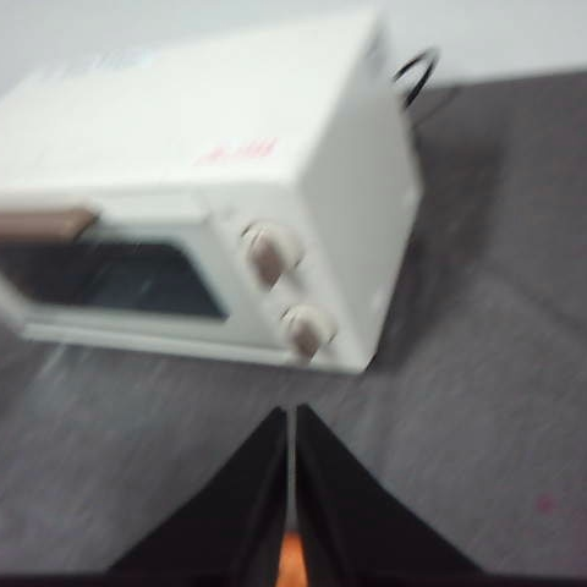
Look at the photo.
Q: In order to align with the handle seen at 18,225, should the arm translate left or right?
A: Should be left.
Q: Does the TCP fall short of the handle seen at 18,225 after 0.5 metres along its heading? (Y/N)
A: N.
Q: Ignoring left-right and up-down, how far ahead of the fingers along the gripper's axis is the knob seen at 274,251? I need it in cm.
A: Approximately 19.3 centimetres.
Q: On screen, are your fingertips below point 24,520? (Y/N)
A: N.
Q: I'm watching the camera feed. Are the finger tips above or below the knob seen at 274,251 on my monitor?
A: The finger tips appear below the knob seen at 274,251 in the image.
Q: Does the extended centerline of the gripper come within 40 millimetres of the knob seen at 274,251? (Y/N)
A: Y.
